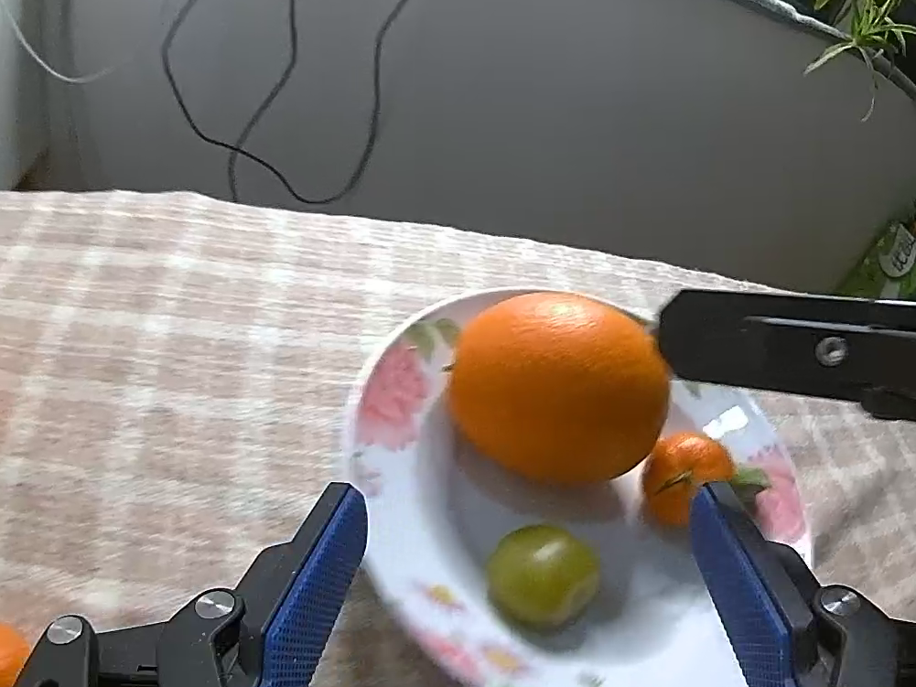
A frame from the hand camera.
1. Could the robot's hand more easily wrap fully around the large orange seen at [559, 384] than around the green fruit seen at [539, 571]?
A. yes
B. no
B
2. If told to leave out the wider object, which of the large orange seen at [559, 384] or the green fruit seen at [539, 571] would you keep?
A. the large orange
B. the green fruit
B
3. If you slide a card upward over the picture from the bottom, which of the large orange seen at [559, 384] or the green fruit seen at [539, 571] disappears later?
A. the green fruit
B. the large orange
B
